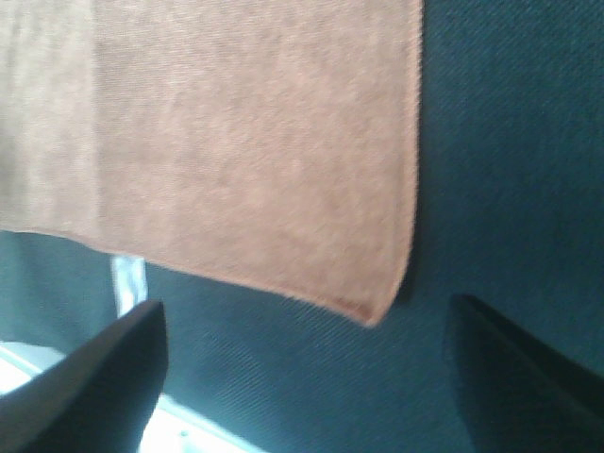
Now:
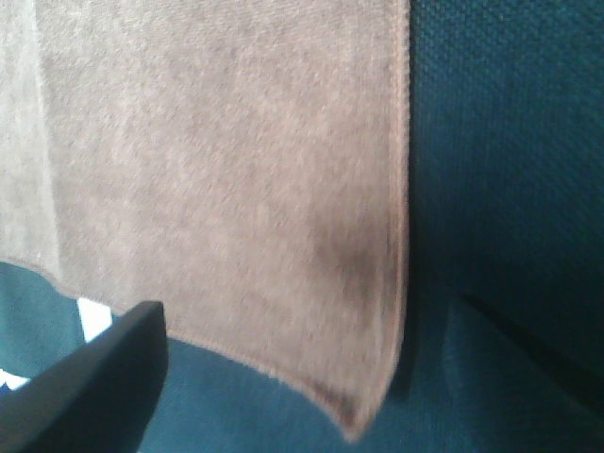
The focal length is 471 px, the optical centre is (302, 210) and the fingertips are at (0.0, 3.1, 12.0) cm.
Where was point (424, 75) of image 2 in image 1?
[432, 53]
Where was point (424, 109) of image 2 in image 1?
[432, 78]
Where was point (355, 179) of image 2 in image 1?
[376, 134]
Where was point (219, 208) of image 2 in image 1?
[257, 165]
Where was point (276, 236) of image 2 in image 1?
[307, 184]
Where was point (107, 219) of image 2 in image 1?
[149, 182]
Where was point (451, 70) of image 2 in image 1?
[453, 50]
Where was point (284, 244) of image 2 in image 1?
[314, 191]
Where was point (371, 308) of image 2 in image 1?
[384, 234]
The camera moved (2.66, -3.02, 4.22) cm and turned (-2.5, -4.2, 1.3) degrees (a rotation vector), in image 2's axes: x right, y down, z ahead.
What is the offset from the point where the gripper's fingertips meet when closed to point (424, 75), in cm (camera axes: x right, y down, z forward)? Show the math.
Same point in image 1: (432, 53)
Lens distortion: small
Without the rotation = (432, 53) rotated by (2.5, 4.2, -1.3) degrees = (468, 22)
Parallax in y = 22 - 75 = -53 px
Pixels from centre = 22 - 210 = -188 px
Depth = (focal length × move down - pixels from centre × move ahead) / parallax = (471 × (-3.02) - (-188) × 4.22) / (-53) = (-1422.42 - (-793.36)) / (-53) = -629.06 / (-53) = 11.9 cm
Right of the camera = (x - centre x) × depth / focal length = (424 - 302) × 11.9 / 471 = 3.1 cm
Down from the camera = (y - centre y) × depth / focal length = (75 - 210) × 11.9 / 471 = -3.4 cm
From the fingertips = (right, down, depth) - fingertips = (3.1, -3.4, 11.9) - (0.0, 3.1, 12.0) = (3.1, -6.5, -0.1) cm
Would closing now pinch that exact spot? no
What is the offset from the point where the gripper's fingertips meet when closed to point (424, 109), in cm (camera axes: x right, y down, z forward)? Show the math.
Same point in image 1: (432, 78)
Lens distortion: small
Without the rotation = (432, 78) rotated by (2.5, 4.2, -1.3) degrees = (469, 49)
Parallax in y = 49 - 109 = -60 px
Pixels from centre = 49 - 210 = -161 px
Depth = (focal length × move down - pixels from centre × move ahead) / parallax = (471 × (-3.02) - (-161) × 4.22) / (-60) = (-1422.42 - (-679.42)) / (-60) = -743 / (-60) = 12.4 cm
Right of the camera = (x - centre x) × depth / focal length = (424 - 302) × 12.4 / 471 = 3.2 cm
Down from the camera = (y - centre y) × depth / focal length = (109 - 210) × 12.4 / 471 = -2.7 cm
From the fingertips = (right, down, depth) - fingertips = (3.2, -2.7, 12.4) - (0.0, 3.1, 12.0) = (3.2, -5.8, 0.4) cm
Would closing now pinch that exact spot? no
